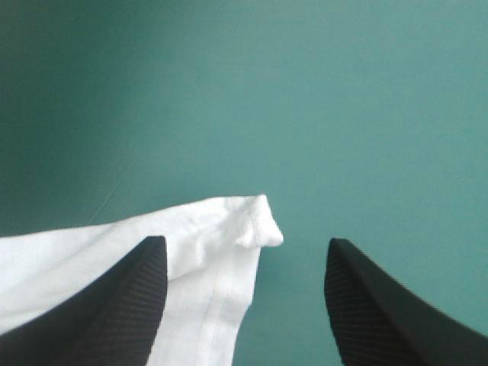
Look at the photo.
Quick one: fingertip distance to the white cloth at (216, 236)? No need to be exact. 74 mm
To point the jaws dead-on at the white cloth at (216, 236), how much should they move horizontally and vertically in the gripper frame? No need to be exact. left: 16 mm / down: 30 mm
